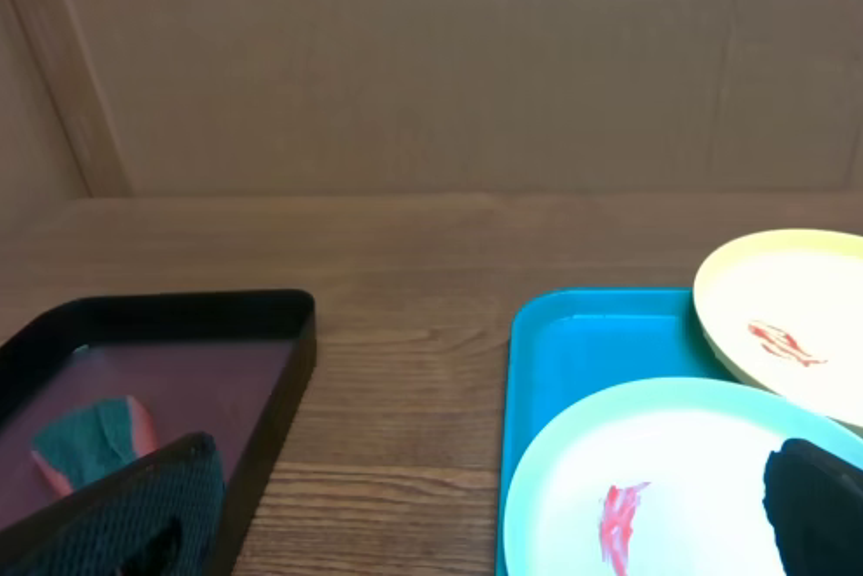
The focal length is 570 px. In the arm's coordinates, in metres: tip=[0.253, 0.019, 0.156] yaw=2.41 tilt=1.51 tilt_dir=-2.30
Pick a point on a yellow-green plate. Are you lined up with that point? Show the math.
Yellow-green plate: pixel (844, 322)
Going straight down, the gripper lands: below the picture
Offset right in the picture ~ 0.229 m
Offset up in the picture ~ 0.243 m
Picture right, in the arm's axes = (cos(yaw), sin(yaw)) = (cos(2.41), sin(2.41)) = (-0.744, 0.668)
Picture up, in the arm's axes = (-sin(yaw), cos(yaw)) = (-0.668, -0.744)
Move = offset right * picture right + offset up * picture up = 0.229 * (-0.744, 0.668) + 0.243 * (-0.668, -0.744) = (-0.333, -0.028) m
New position = tip + move = (0.253, 0.019) + (-0.333, -0.028) = (-0.080, -0.009) m
Length of the move = sqrt((-0.333)**2 + (-0.028)**2) = 0.334 m
Lined up (within 0.02 m)? 0.334 >= 0.02, so no
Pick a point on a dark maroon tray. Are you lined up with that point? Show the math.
Dark maroon tray: pixel (206, 352)
Going straight down, the gripper lands: below the picture
Offset right in the picture ~ -0.205 m
Offset up in the picture ~ 0.238 m
Picture right, in the arm's axes = (cos(yaw), sin(yaw)) = (cos(2.41), sin(2.41)) = (-0.744, 0.668)
Picture up, in the arm's axes = (-sin(yaw), cos(yaw)) = (-0.668, -0.744)
Move = offset right * picture right + offset up * picture up = -0.205 * (-0.744, 0.668) + 0.238 * (-0.668, -0.744) = (-0.006, -0.314) m
New position = tip + move = (0.253, 0.019) + (-0.006, -0.314) = (0.247, -0.295) m
Length of the move = sqrt((-0.006)**2 + (-0.314)**2) = 0.314 m
Lined up (within 0.02 m)? 0.314 >= 0.02, so no
